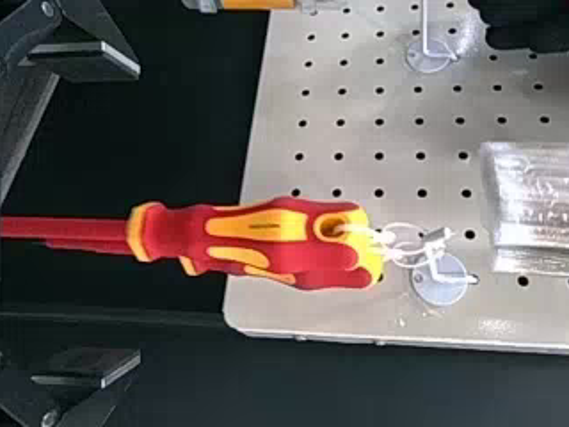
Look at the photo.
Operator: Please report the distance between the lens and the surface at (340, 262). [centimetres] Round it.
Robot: 15 centimetres.
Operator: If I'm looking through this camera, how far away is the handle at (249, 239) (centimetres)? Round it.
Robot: 15 centimetres.
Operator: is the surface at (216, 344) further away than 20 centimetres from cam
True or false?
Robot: True.
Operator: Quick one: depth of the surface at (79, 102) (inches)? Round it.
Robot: 15 inches.
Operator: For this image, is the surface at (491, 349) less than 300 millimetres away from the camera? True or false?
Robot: True.
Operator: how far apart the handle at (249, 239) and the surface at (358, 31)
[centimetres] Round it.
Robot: 24 centimetres.
